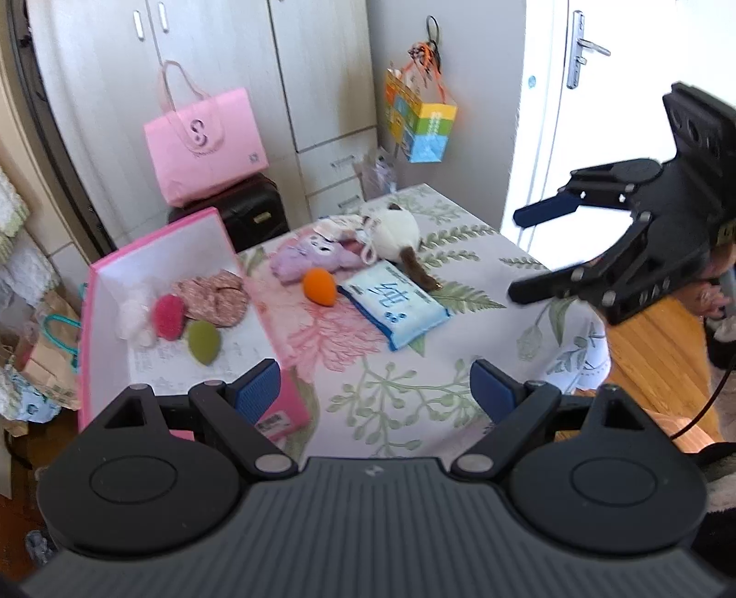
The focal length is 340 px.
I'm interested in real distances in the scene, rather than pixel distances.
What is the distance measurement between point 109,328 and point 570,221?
127.8cm

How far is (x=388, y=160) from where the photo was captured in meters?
1.264

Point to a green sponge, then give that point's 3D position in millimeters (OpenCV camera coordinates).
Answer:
(204, 342), at (-195, 68, 365)

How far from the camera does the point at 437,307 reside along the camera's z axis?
1.308ft

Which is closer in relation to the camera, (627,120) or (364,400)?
(364,400)

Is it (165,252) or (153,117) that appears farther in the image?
(153,117)

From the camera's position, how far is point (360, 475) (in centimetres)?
5.6

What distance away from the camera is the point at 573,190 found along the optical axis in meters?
0.220

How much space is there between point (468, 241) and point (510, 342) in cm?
18.9

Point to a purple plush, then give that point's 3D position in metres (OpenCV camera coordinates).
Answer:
(318, 255), at (-0.070, -0.037, 0.452)

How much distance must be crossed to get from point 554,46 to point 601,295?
761 mm

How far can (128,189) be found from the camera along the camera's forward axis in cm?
83.0

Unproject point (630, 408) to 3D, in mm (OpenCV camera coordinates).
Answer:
(67, 32, 66)

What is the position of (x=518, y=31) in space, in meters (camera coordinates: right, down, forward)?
(0.321, -0.551, 0.547)

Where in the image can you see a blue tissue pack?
[396,306]

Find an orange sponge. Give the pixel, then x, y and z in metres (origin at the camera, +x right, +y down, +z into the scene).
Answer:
[319,285], at (-0.064, 0.002, 0.419)

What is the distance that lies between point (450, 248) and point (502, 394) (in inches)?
16.10

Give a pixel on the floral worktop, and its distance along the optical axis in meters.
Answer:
(414,391), 0.342 meters

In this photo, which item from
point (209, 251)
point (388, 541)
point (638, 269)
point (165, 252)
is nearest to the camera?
point (388, 541)

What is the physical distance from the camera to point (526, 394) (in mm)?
94

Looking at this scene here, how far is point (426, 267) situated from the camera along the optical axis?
0.469 m

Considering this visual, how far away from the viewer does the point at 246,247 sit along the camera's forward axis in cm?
95.2

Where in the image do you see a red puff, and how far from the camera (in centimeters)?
(169, 316), 38.7 centimeters
